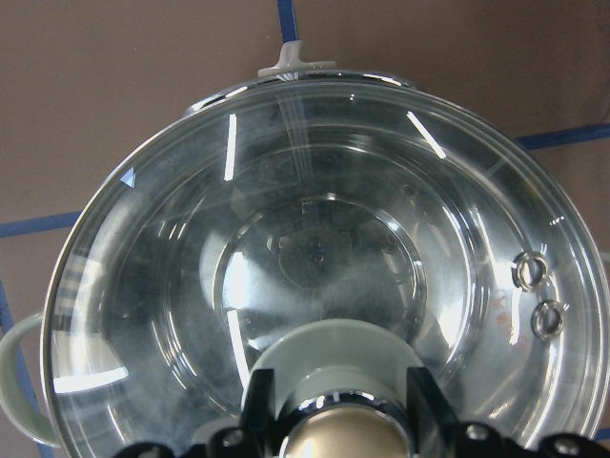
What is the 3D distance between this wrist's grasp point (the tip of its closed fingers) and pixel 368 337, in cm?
2.2

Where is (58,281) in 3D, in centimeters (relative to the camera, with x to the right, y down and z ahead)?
(-10.4, 2.3, 18.1)

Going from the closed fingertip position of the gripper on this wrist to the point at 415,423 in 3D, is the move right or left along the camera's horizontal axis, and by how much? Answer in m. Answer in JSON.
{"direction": "right", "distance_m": 0.024}

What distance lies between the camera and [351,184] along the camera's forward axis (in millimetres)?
260

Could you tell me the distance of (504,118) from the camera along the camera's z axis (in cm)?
30.3

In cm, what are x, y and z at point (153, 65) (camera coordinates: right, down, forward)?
(-10.5, -10.7, 29.4)

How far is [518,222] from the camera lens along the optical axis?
0.19 metres

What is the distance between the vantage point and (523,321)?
0.21 meters

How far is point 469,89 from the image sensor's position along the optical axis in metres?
0.30

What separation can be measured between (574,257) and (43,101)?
0.33 m

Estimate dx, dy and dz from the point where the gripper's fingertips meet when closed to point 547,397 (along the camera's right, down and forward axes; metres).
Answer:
(0.098, 0.018, 0.041)

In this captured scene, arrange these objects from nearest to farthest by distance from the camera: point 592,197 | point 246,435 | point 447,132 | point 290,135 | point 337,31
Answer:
point 246,435 → point 447,132 → point 290,135 → point 337,31 → point 592,197

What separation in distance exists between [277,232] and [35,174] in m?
0.18

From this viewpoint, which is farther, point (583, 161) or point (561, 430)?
point (583, 161)

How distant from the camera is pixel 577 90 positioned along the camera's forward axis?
30.0 centimetres

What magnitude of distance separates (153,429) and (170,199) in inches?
4.57

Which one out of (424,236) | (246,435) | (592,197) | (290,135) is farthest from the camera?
(592,197)

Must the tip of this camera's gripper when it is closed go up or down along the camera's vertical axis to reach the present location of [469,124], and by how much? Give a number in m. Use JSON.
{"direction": "up", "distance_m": 0.101}

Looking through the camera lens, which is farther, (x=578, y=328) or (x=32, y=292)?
(x=32, y=292)

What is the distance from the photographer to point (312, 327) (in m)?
0.16

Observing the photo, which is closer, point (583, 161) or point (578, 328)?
point (578, 328)

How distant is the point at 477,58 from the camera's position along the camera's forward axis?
296mm

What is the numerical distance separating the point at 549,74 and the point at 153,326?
30.1 cm

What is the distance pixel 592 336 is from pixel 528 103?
175mm

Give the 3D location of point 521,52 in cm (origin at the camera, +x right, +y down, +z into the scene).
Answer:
(14.2, -11.7, 29.6)

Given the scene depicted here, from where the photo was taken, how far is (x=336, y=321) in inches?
6.41
